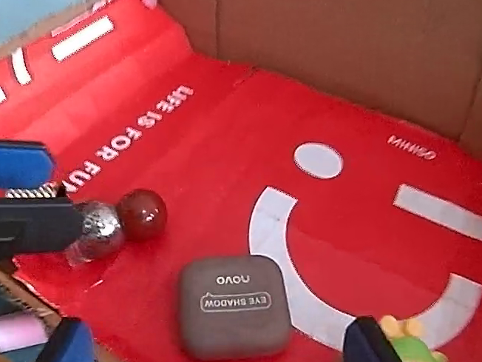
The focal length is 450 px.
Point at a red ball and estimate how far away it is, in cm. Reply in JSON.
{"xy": [142, 213], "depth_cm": 21.8}
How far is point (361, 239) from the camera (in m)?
0.24
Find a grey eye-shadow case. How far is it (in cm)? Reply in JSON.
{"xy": [233, 309], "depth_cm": 18.9}
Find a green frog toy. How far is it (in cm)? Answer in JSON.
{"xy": [418, 353], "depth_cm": 15.4}
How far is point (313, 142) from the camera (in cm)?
29.6
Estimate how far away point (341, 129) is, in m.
0.31
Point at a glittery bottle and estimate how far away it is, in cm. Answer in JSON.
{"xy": [97, 227], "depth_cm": 21.1}
